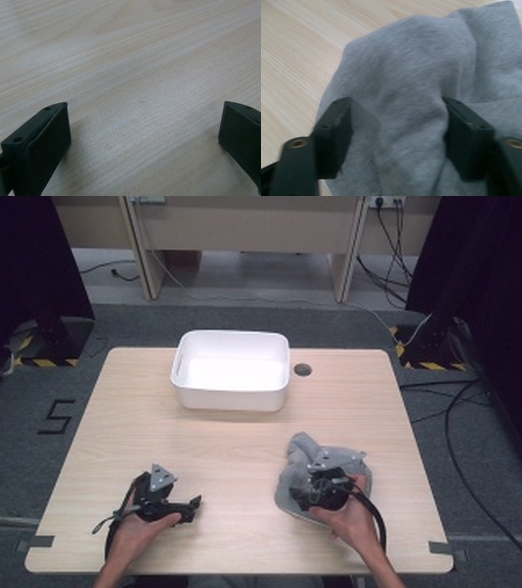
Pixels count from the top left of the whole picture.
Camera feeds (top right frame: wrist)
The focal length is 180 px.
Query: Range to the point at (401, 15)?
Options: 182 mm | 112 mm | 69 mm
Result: 182 mm
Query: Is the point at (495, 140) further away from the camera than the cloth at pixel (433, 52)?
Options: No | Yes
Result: No
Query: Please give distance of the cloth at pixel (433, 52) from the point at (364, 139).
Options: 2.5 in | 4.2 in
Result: 2.5 in
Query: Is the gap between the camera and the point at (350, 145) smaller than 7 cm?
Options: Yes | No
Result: No
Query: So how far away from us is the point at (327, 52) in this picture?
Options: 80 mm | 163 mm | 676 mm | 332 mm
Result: 163 mm
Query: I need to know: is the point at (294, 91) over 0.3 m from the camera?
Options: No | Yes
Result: No
